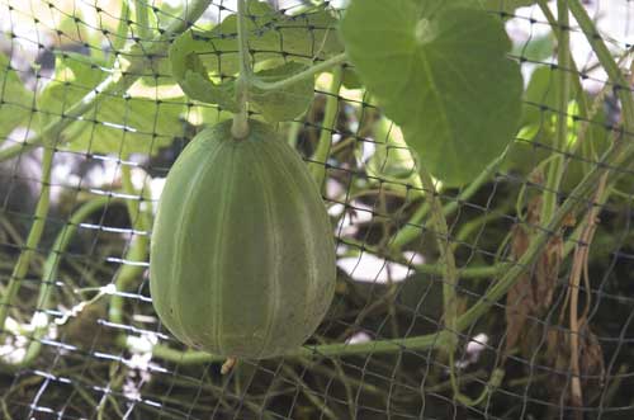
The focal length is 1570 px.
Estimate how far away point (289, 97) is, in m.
1.01
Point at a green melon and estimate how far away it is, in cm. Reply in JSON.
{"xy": [241, 245], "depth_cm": 95.1}
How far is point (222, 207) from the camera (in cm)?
94.9
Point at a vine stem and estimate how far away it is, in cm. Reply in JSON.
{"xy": [135, 242], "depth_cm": 139.7}
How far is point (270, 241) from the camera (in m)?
0.95
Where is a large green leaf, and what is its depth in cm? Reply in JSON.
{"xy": [112, 113], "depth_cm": 128.9}
